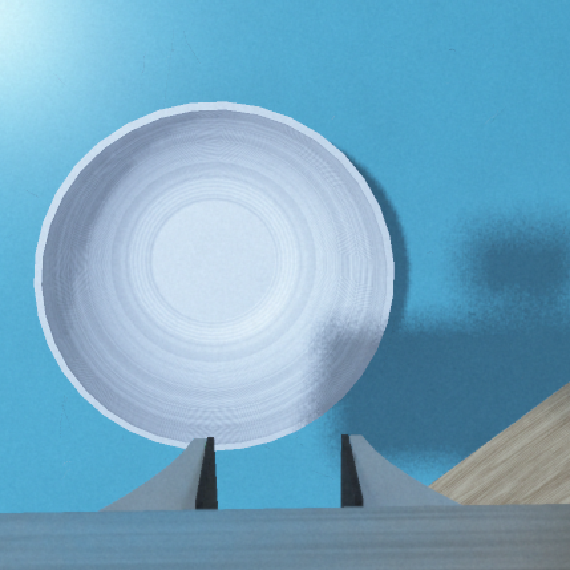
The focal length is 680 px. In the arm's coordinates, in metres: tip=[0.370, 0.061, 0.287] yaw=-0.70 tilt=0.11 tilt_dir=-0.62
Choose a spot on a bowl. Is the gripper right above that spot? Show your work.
Bowl: at (214, 275)
Going straight down, the gripper lands at: (220, 236)
Offset right in the picture ≈ -0.005 m
Offset up in the picture ≈ -0.019 m
Picture right, in the arm's axes = (cos(yaw), sin(yaw)) = (cos(-0.70), sin(-0.70)) = (0.765, -0.644)
Picture up, in the arm's axes = (-sin(yaw), cos(yaw)) = (0.644, 0.765)
Move = offset right × picture right + offset up × picture up = -0.005 × (0.765, -0.644) + (-0.019) × (0.644, 0.765) = (-0.016, -0.011) m
New position = tip + move = (0.370, 0.061) + (-0.016, -0.011) = (0.354, 0.050) m
Length of the move = √((-0.016)² + (-0.011)²) = 0.019 m
Lined up (within 0.02 m)? 0.019 < 0.02, so yes
